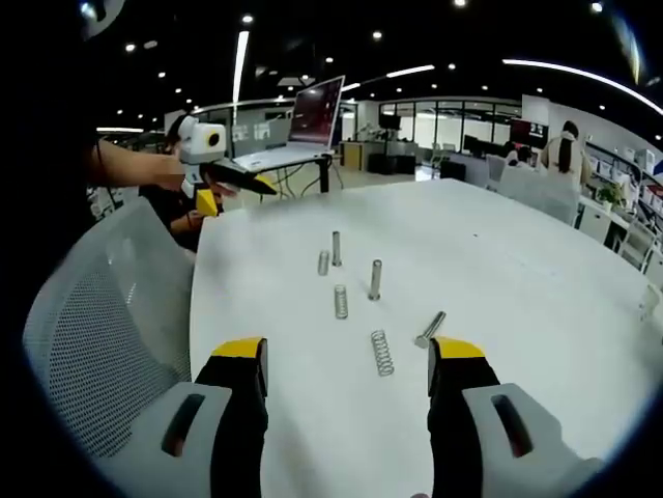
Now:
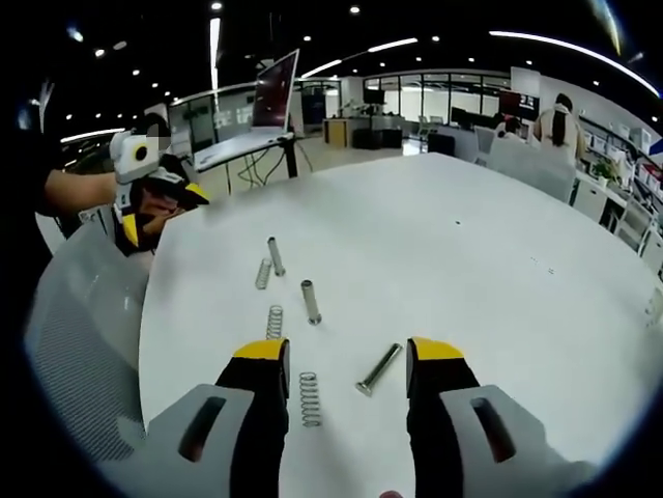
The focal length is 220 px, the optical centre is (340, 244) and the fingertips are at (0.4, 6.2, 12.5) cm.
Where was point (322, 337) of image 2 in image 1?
[381, 310]
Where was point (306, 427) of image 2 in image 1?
[379, 377]
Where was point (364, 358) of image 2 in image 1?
[416, 323]
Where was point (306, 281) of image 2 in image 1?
[377, 261]
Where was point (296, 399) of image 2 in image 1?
[369, 355]
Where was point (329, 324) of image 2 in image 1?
[386, 300]
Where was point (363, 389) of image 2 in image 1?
[420, 344]
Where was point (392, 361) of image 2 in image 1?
[441, 323]
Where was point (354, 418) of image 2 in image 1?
[412, 369]
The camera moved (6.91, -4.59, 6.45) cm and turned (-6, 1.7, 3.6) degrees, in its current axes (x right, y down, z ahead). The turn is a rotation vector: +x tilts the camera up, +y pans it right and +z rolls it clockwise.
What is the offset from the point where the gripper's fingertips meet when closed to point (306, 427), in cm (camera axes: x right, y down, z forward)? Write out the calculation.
In image 1: (379, 377)
Lens distortion: too large to triangulate
Depth ≈ 13.6 cm
Right of the camera ≈ -2.9 cm
Down from the camera ≈ 15.5 cm
Offset = (right, down, depth) − fingertips = (-2.9, 15.5, 13.6) − (0.4, 6.2, 12.5) = (-3.3, 9.3, 1.1) cm
Between the fingers? no
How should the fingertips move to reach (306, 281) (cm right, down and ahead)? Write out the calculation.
In image 1: (377, 261)
Lens distortion: small
Corrected for the turn = (377, 261) rotated by (6, -1.7, -3.6) degrees = (371, 236)
Disparity in x = 371 − 306 = 65 px
Pixels from centre = 371 − 340 = 31 px
Depth = (focal length × move right − pixels from centre × move ahead) ÷ disparity = (220 × 6.91 − 31 × 6.45) ÷ 65 = (1520.2 − 199.95) ÷ 65 = 1320.25 ÷ 65 = 20.3 cm
Right of the camera = (x − centre x) × depth ÷ focal length = (306 − 340) × 20.3 ÷ 220 = -3.1 cm
Down from the camera = (y − centre y) × depth ÷ focal length = (281 − 244) × 20.3 ÷ 220 = 3.4 cm
Offset = (right, down, depth) − fingertips = (-3.1, 3.4, 20.3) − (0.4, 6.2, 12.5) = (-3.5, -2.8, 7.8) cm
Between the fingers? no
